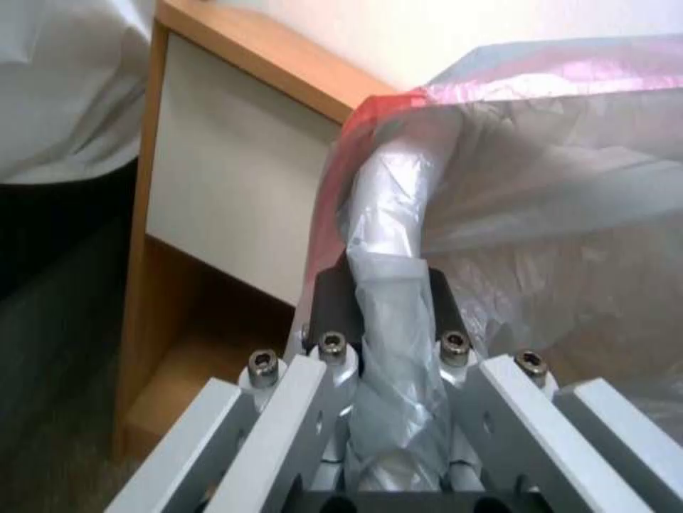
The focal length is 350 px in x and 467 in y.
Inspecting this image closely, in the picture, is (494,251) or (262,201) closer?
(494,251)

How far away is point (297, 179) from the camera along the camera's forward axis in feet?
0.962

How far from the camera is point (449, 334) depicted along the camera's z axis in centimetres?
10.2

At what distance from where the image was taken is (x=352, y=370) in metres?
0.096

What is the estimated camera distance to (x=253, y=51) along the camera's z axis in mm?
253

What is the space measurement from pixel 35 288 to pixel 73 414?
0.140 meters

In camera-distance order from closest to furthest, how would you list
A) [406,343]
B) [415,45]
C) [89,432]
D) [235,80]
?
[406,343] → [235,80] → [89,432] → [415,45]

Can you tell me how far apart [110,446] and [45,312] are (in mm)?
150

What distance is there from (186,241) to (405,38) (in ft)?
1.332

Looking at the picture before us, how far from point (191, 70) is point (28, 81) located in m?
0.107

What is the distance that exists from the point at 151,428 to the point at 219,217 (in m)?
0.259

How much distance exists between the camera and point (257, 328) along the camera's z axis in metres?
0.627

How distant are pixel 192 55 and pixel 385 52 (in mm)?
359

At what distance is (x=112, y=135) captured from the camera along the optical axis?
34.5 centimetres

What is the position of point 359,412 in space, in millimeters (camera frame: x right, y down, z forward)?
(5, 32, 96)

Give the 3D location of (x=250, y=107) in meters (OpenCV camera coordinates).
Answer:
(-0.072, -0.088, 0.275)

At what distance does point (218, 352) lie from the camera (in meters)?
0.555

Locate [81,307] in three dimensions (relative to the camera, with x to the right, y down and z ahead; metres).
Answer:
(-0.361, 0.053, 0.477)

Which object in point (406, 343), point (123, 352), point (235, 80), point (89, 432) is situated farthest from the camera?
point (89, 432)

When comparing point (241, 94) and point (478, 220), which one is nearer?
point (478, 220)

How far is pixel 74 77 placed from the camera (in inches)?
10.98

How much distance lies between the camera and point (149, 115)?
282 mm
